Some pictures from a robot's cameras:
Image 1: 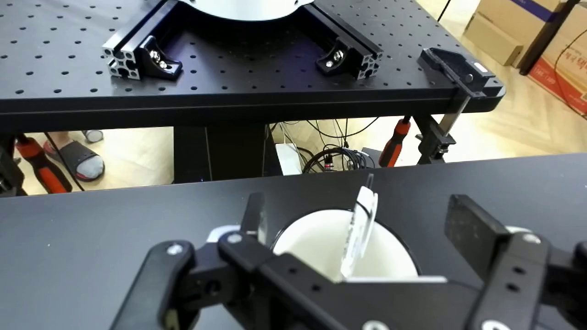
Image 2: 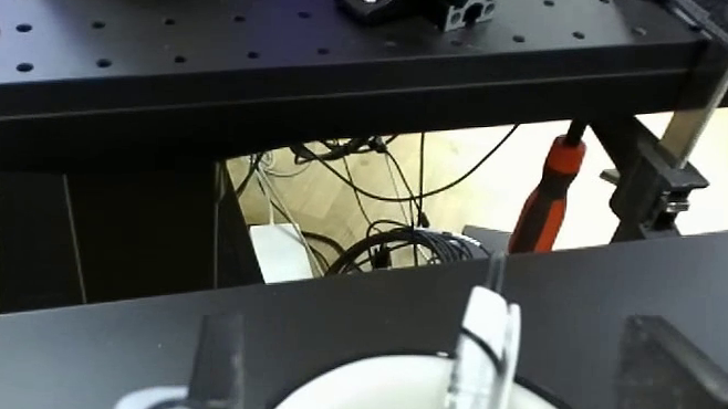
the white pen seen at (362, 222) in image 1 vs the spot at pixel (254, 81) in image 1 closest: The white pen seen at (362, 222) in image 1.
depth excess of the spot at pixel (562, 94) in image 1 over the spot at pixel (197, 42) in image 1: 1.605 meters.
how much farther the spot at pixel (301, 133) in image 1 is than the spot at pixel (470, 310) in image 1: 1.450 meters.
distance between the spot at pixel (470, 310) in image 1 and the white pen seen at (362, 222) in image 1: 0.128 meters.
